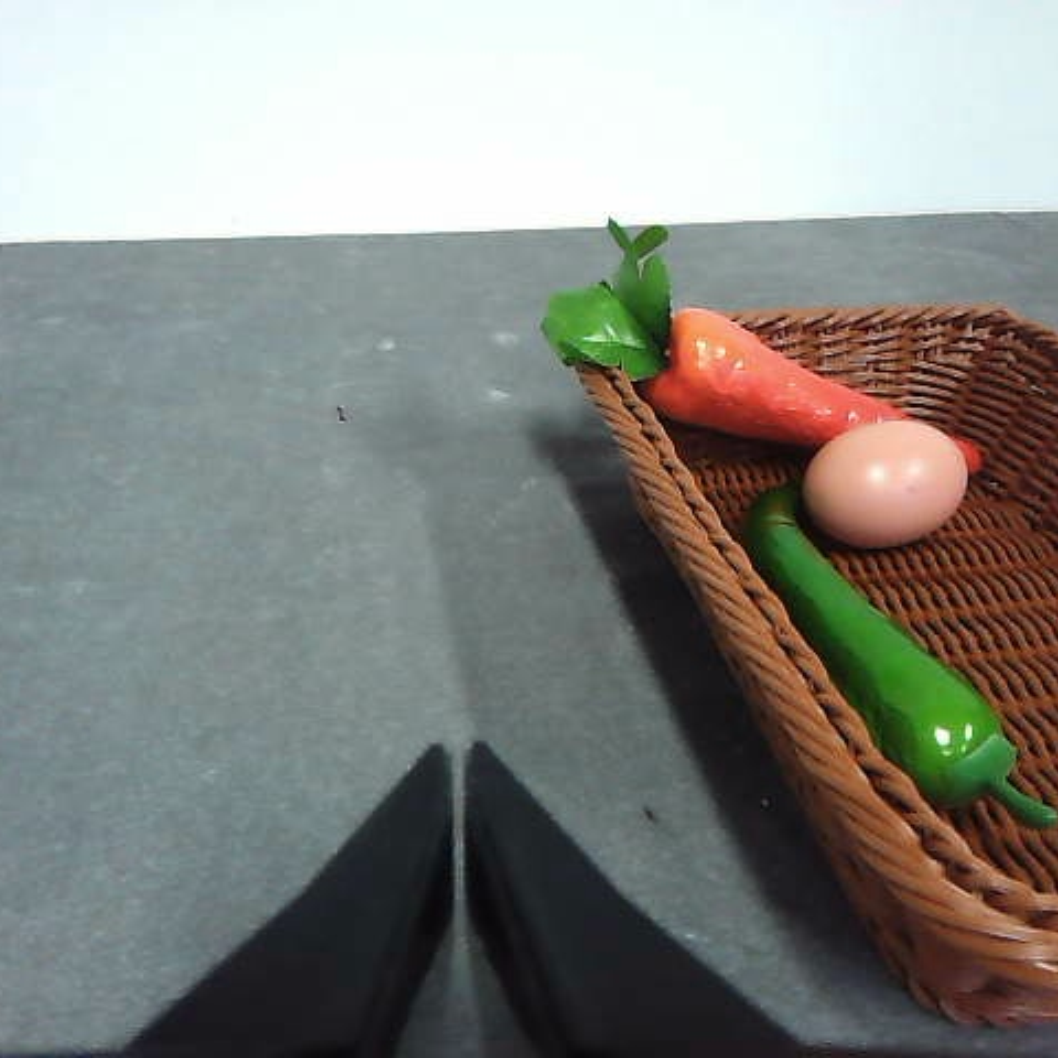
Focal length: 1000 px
(1) The basket seen at (1008,924) won't move. To reach it, does the green pepper go up or down in the image?
Solution: down
(2) If the gripper fingers can only open to 3 cm, is the pinkish egg-like ball too wide to fit between them? (yes/no)
Solution: yes
(3) What depth direction, closer to the camera or farther from it, takes the basket seen at (1008,924) to the pinkish egg-like ball?
Solution: farther
(4) As the frame is displayed, does the basket seen at (1008,924) sit down or up from the pinkish egg-like ball?
Solution: down
(5) answer left or right: which way must the green pepper move to be horizontally centred in the image?
Solution: left
